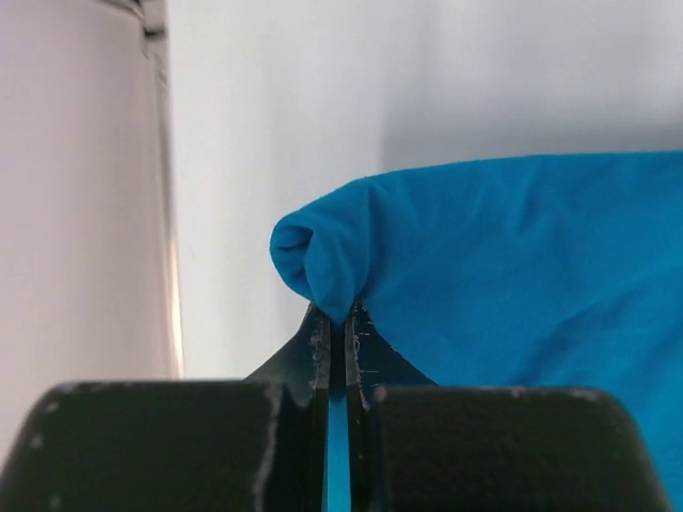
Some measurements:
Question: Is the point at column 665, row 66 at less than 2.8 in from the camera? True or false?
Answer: false

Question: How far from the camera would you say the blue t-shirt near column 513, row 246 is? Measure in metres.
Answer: approximately 0.167 m

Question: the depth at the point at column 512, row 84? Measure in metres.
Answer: approximately 0.181 m

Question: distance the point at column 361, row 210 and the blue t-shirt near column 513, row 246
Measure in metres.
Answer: approximately 0.069 m

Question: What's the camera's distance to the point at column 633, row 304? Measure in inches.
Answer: approximately 6.4 in

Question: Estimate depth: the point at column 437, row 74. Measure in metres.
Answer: approximately 0.197 m

